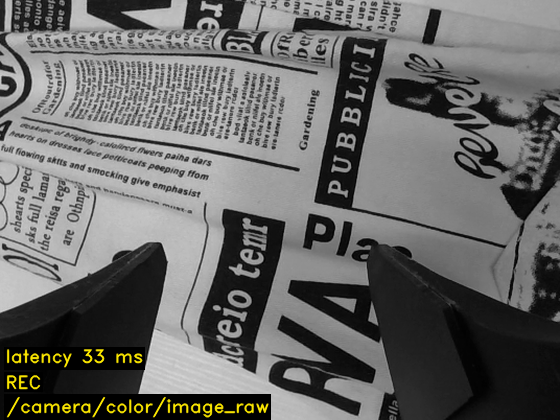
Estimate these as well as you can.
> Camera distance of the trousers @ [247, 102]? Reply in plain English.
Relative to the camera, the trousers @ [247, 102] sit at a depth of 21.0 cm.
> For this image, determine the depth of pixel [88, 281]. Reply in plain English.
Pixel [88, 281] is at a depth of 10.2 cm.
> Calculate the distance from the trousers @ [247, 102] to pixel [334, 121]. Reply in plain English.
The direct distance between the trousers @ [247, 102] and pixel [334, 121] works out to 4.6 cm.
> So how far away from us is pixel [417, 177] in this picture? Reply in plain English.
Judging by eye, pixel [417, 177] is 20.8 cm from the camera.
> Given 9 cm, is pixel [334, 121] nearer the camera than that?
No.
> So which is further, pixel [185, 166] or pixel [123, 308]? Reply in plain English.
Looking at pixel [185, 166] and pixel [123, 308], the one further back is pixel [185, 166].
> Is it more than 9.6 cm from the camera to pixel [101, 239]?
Yes.
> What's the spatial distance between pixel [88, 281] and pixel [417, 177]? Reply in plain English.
Pixel [88, 281] and pixel [417, 177] sit about 16.1 cm from each other.
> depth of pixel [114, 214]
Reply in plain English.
Along the camera's viewing axis, pixel [114, 214] is 23.1 cm out.
